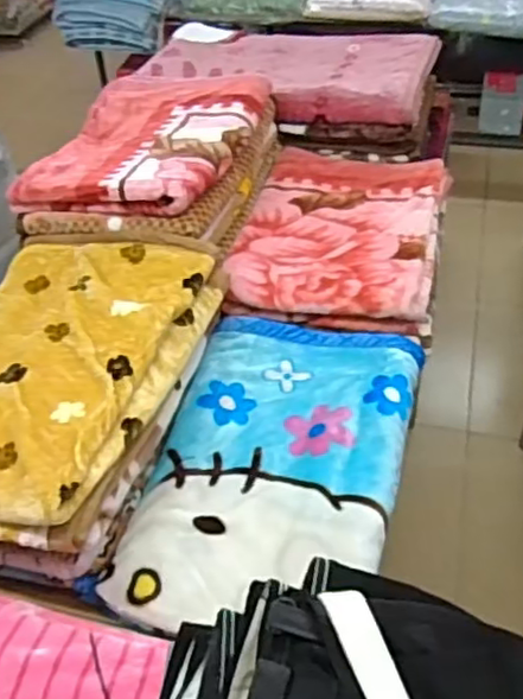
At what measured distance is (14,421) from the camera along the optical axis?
1.21 m

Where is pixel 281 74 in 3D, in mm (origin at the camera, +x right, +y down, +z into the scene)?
(57, -786, 2098)

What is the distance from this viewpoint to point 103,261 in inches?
59.16

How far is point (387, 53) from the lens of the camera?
216.0 cm

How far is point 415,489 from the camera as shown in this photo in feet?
6.40

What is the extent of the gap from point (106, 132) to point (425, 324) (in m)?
0.93

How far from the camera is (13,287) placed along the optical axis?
1507mm

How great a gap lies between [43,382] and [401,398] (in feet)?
2.12

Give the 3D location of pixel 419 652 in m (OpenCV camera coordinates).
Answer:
(0.130, 0.250, 0.619)

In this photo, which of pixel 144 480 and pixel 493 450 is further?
pixel 493 450

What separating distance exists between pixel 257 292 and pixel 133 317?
330mm

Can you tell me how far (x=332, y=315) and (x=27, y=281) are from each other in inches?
25.10

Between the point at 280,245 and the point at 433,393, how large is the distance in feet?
2.45

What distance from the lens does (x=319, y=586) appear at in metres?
0.68

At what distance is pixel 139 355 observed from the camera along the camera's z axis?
129.7 centimetres

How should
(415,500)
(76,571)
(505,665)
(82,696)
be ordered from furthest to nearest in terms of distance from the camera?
(415,500) → (76,571) → (82,696) → (505,665)

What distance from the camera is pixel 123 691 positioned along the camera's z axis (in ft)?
3.28

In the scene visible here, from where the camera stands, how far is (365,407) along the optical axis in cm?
137.7

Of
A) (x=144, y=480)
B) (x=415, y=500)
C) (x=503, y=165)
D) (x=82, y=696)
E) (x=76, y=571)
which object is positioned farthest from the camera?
(x=503, y=165)

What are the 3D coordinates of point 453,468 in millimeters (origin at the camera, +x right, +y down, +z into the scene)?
(503, 310, 1952)

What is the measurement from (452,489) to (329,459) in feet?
2.46

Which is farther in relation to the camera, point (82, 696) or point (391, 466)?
point (391, 466)

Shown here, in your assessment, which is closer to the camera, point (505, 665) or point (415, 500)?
point (505, 665)
